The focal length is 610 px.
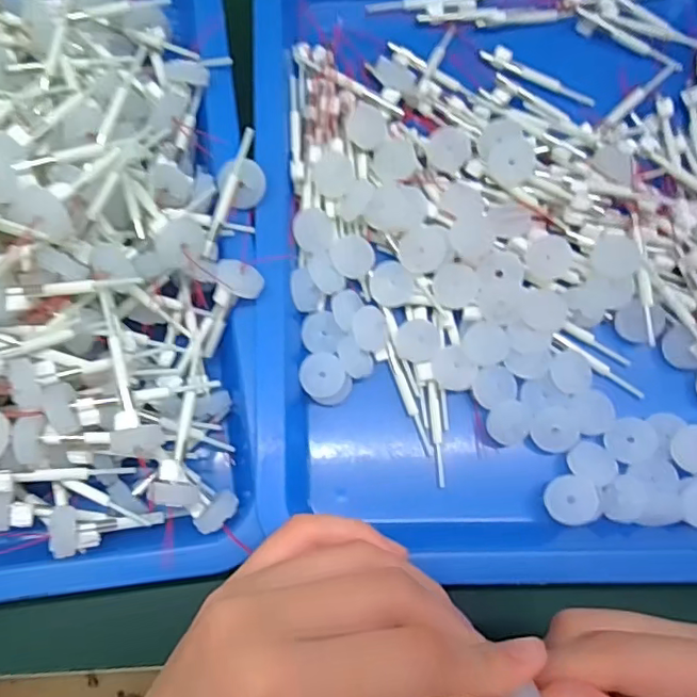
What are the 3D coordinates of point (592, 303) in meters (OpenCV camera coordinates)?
(0.111, -0.019, 0.305)

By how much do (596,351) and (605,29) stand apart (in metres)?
0.176

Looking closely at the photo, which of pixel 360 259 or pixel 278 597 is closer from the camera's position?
pixel 278 597

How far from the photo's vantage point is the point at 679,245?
31.1 centimetres

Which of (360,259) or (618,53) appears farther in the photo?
(618,53)

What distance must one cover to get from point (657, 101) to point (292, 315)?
0.216 metres

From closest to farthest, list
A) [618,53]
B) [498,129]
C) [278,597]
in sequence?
[278,597], [498,129], [618,53]

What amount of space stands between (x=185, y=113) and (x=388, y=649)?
25.4cm

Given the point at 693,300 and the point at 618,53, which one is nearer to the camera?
the point at 693,300

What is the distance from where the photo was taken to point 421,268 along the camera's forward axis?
0.971 feet

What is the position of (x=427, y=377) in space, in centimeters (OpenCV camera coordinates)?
(3.5, 1.6, 29.3)

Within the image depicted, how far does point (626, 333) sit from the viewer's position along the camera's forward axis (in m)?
0.311

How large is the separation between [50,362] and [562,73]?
0.298 meters

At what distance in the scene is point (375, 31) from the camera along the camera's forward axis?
13.81 inches

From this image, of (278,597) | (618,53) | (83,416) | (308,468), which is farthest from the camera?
(618,53)

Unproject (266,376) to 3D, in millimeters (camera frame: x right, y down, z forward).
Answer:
(-38, 14, 266)

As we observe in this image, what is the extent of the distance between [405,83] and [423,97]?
12mm

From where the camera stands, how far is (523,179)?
31.5cm

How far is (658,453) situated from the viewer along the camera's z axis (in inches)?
11.47

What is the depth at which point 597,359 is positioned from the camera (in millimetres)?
307

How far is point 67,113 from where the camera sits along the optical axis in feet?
0.820

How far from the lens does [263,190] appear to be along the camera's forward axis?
281 millimetres

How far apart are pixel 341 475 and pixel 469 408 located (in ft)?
0.227
